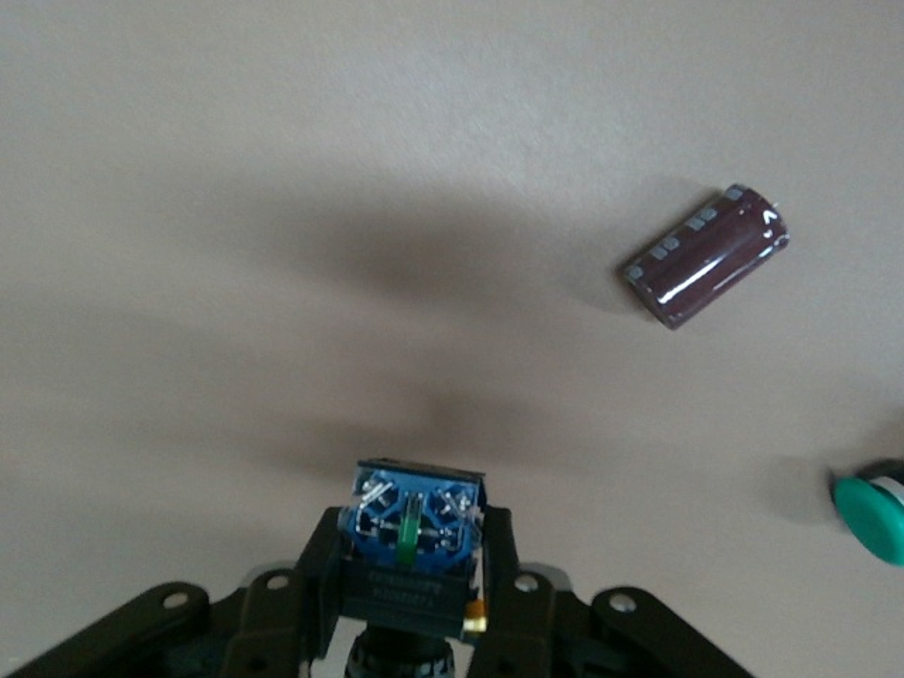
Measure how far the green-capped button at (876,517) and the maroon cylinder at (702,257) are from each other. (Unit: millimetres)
about 138 millimetres
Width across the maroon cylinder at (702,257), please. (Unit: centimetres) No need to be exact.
about 3 centimetres
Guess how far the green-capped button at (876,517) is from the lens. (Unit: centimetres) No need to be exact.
about 22 centimetres
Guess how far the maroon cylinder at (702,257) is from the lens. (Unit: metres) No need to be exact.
about 0.19 metres
